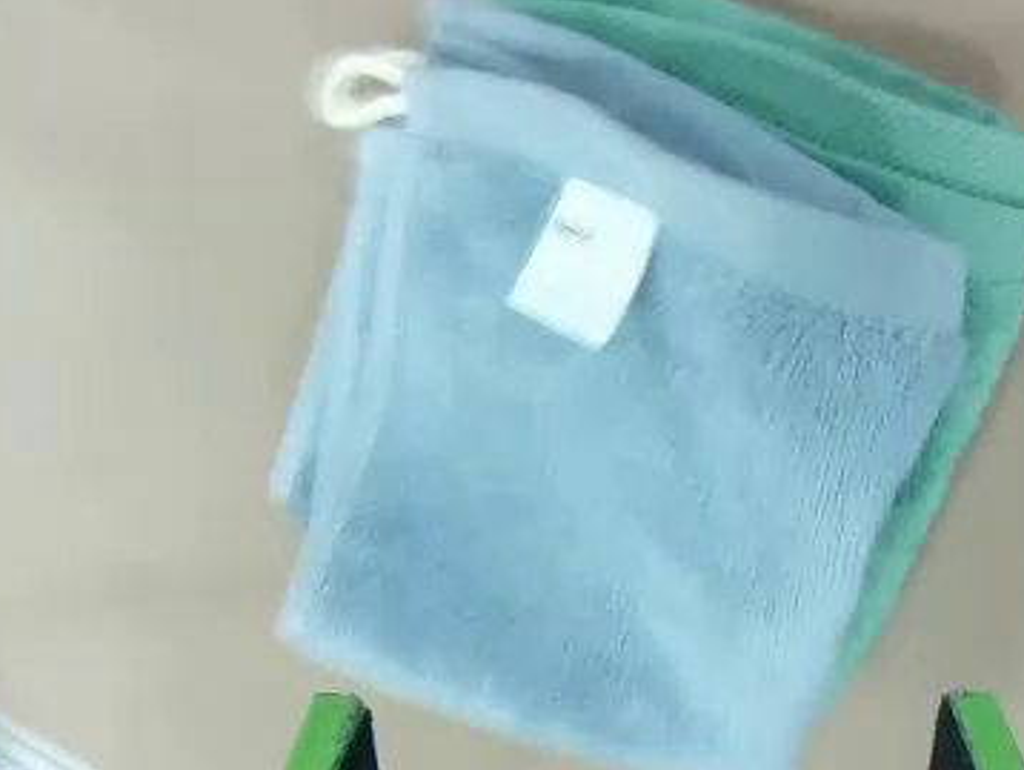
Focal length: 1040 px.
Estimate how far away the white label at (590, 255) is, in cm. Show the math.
Physical size ≈ 3.8 cm
Edges: (554, 331), (620, 195)
Size in the image = √((620 - 554)² + (331 - 195)²) = 151 px
Depth = focal length · physical size / size in the image = 1040 · 3.8 / 151 = 26.2 cm
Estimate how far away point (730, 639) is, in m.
0.273
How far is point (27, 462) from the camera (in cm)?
38.2
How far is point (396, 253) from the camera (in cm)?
27.0
